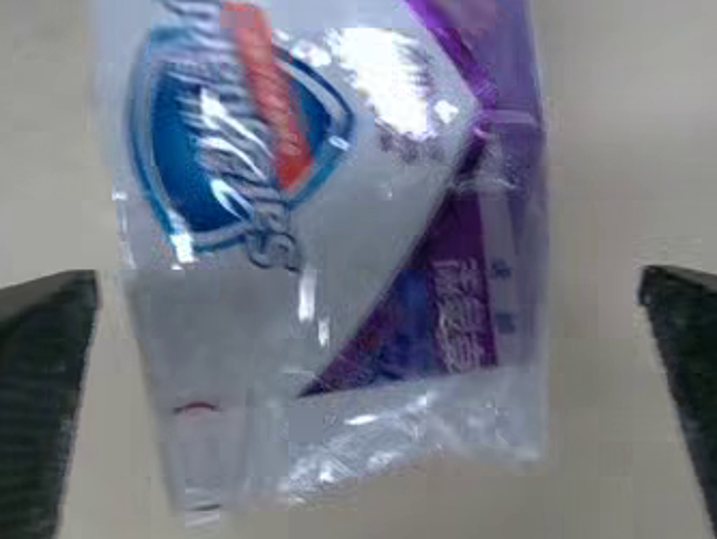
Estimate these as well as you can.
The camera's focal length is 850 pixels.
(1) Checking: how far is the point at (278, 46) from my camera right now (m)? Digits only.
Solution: 0.108
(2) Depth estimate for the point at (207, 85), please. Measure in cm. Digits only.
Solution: 10.7
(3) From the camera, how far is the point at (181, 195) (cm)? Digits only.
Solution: 10.7
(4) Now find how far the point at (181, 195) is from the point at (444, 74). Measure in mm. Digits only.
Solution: 38
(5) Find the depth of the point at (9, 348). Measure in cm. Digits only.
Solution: 7.3
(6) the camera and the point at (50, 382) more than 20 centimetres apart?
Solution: no
